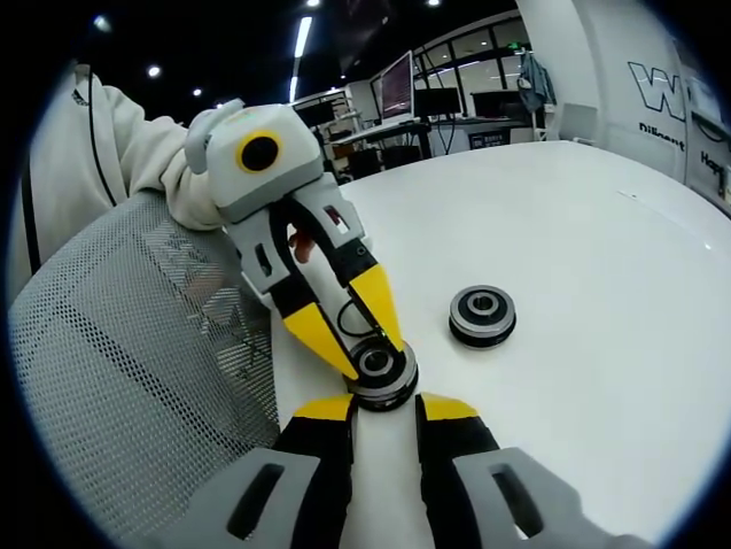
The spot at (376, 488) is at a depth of 3.2 inches.
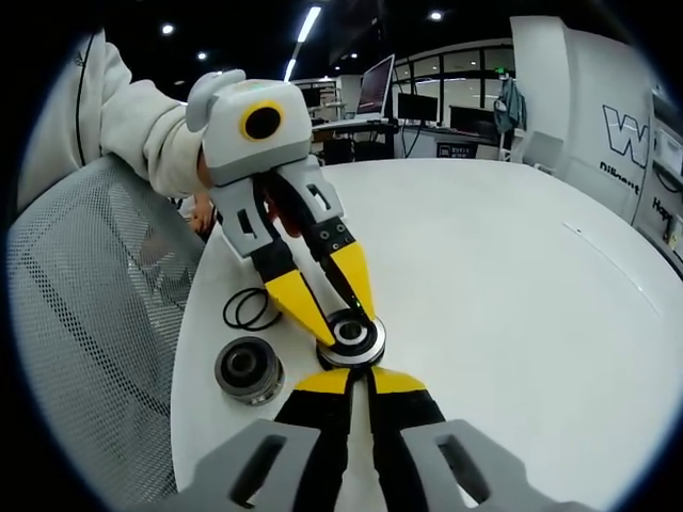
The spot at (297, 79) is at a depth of 164.4 inches.
